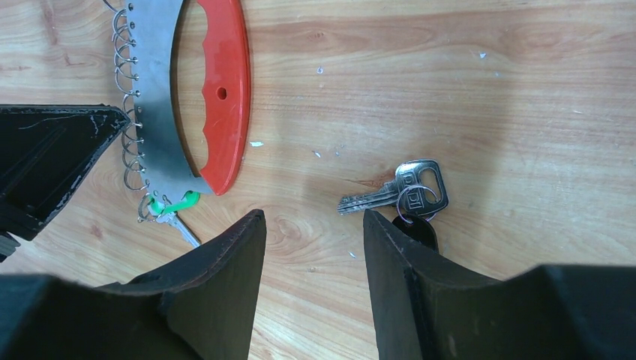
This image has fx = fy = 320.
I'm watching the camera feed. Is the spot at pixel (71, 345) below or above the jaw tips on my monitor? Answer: below
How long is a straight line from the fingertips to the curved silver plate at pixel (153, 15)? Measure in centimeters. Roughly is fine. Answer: about 15 cm
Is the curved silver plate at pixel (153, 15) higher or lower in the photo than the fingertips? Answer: higher
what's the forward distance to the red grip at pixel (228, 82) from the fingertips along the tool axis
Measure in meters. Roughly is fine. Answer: about 0.07 m
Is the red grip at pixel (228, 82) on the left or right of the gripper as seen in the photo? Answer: left
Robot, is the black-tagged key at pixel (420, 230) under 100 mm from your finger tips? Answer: yep
